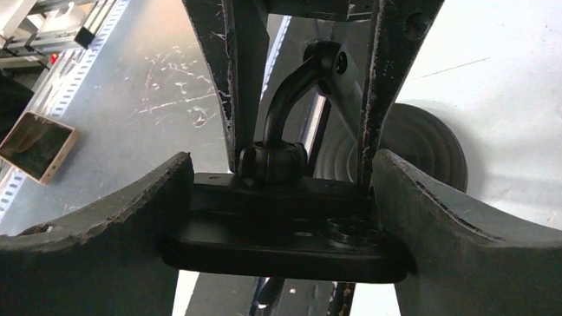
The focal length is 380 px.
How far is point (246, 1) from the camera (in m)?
0.136
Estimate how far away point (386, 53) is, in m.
0.120
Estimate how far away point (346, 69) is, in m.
0.176
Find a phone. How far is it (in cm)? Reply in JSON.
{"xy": [39, 141], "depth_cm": 51.5}
